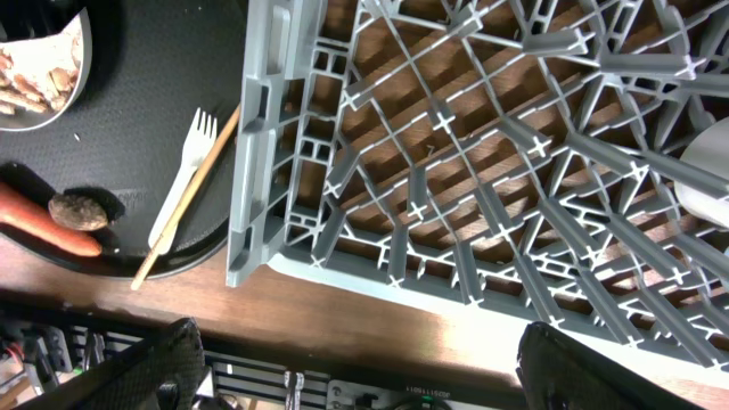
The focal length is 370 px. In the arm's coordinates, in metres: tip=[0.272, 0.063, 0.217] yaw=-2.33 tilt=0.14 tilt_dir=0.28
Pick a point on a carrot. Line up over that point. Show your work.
Carrot: pixel (24, 214)
Where the gripper would land: (396, 152)
Error right in the image ~ -0.353 m
Error up in the image ~ -0.070 m
Image right, in the arm's axes = (cos(yaw), sin(yaw)) = (cos(-2.33), sin(-2.33)) = (-0.688, -0.725)
Image up, in the arm's axes = (-sin(yaw), cos(yaw)) = (0.725, -0.688)
Move = error right * image right + error up * image up = -0.353 * (-0.688, -0.725) + (-0.070) * (0.725, -0.688) = (0.192, 0.304) m
Target = tip + move = (0.272, 0.063) + (0.192, 0.304) = (0.464, 0.367) m
Length of the move = sqrt(0.192**2 + 0.304**2) = 0.360 m
Lined up before moving (within 0.02 m)? 0.360 >= 0.02, so no
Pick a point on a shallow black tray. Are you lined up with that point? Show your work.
Shallow black tray: pixel (168, 41)
Where the gripper would land: (396, 152)
Error right in the image ~ -0.186 m
Error up in the image ~ 0.084 m
Image right, in the arm's axes = (cos(yaw), sin(yaw)) = (cos(-2.33), sin(-2.33)) = (-0.688, -0.725)
Image up, in the arm's axes = (-sin(yaw), cos(yaw)) = (0.725, -0.688)
Move = error right * image right + error up * image up = -0.186 * (-0.688, -0.725) + 0.084 * (0.725, -0.688) = (0.189, 0.077) m
Target = tip + move = (0.272, 0.063) + (0.189, 0.077) = (0.461, 0.140) m
Length of the move = sqrt(0.189**2 + 0.077**2) = 0.204 m
Lined up (within 0.02 m)? 0.204 >= 0.02, so no
